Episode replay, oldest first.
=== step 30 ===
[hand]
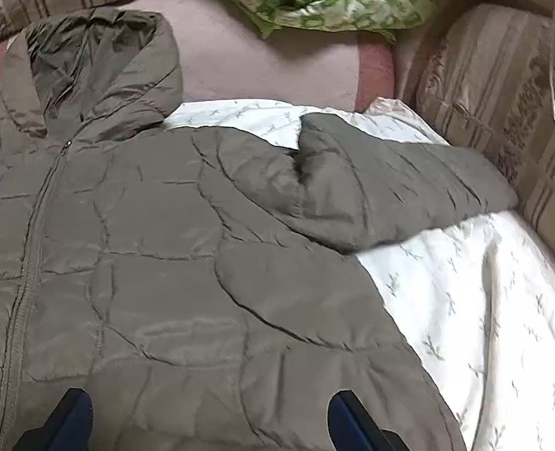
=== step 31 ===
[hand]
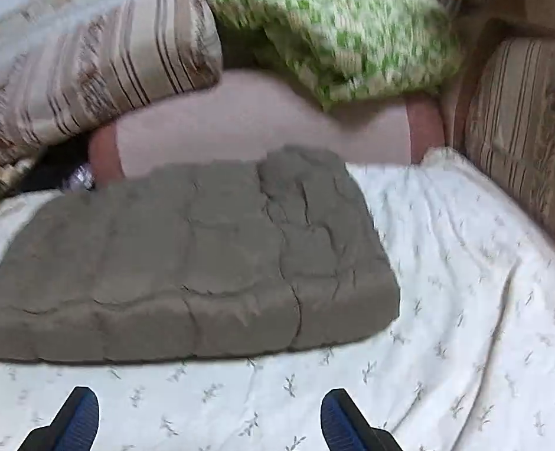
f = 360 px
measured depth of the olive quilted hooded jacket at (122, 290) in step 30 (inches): 9.3
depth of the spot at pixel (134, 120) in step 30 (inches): 15.9
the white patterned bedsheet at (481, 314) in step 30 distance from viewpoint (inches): 11.8
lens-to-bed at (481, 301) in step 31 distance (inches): 14.8
